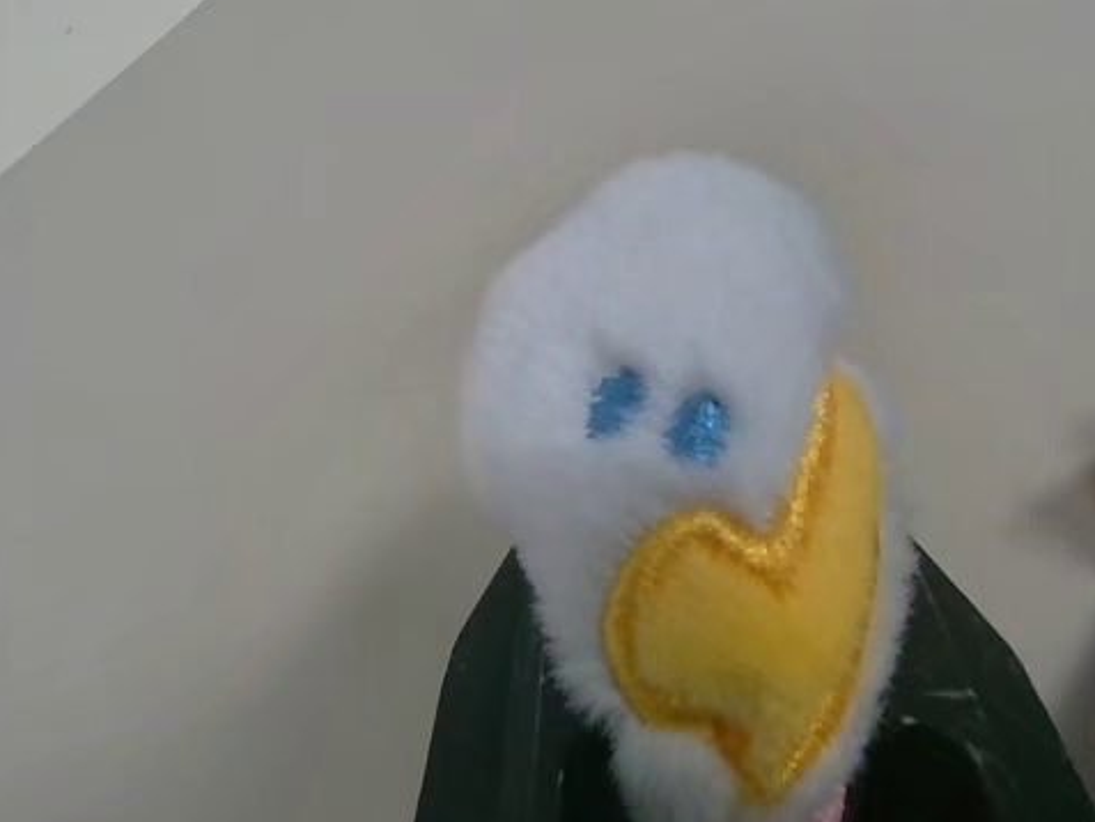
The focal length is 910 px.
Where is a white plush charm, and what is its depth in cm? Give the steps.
Pixel: (680, 471)
Endpoints: (534, 591), (889, 488)
Apparent size = sqrt((889 - 534)^2 + (591 - 488)^2) = 370 px
Real size: about 2.8 cm
Depth = focal length * real size / apparent size = 910 * 2.8 / 370 = 6.9 cm
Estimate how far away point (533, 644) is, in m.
0.069
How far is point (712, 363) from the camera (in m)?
0.065
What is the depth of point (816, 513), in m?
0.065
